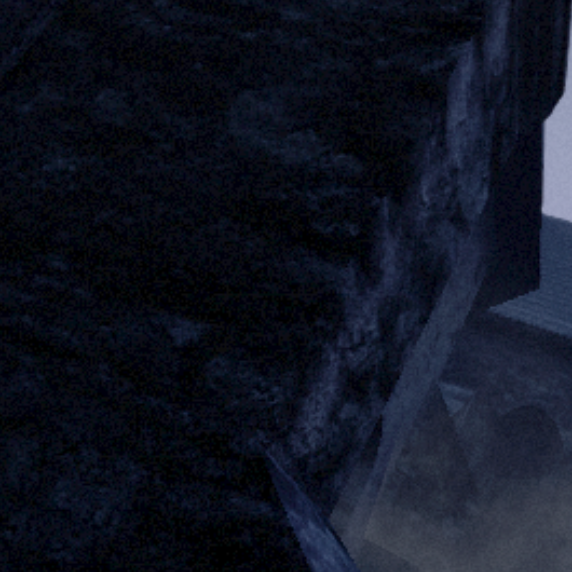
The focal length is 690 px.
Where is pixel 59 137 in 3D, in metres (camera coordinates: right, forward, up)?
(-0.53, 1.91, 0.34)

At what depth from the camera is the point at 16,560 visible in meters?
1.30

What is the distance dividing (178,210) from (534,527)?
9.32 m

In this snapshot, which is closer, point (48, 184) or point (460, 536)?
point (48, 184)

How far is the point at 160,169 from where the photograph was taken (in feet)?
5.75

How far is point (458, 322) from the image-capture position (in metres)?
8.48

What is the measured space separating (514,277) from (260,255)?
831 centimetres

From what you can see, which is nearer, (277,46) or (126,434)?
(126,434)

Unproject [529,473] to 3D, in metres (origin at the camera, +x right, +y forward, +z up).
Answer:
(3.77, 9.93, -2.90)

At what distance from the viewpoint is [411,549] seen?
7.30 m

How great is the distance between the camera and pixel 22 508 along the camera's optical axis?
1.36 m

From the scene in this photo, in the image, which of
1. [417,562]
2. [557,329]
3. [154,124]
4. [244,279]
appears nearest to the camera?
[244,279]

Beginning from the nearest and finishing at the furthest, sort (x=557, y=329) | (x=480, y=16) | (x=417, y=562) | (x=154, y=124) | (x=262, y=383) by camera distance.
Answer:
(x=262, y=383), (x=480, y=16), (x=154, y=124), (x=417, y=562), (x=557, y=329)

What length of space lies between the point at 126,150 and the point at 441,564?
22.1 ft

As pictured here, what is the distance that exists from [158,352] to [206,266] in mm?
215

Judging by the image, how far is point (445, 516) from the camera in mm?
7448

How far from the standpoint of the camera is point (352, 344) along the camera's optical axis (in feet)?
5.23

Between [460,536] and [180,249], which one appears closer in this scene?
[180,249]

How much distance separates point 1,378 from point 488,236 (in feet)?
25.6

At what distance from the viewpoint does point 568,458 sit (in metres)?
9.65

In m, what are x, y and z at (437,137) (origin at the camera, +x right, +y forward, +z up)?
(0.37, 1.68, 0.35)

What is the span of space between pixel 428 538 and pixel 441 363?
2137 millimetres

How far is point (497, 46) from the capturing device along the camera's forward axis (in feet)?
6.13
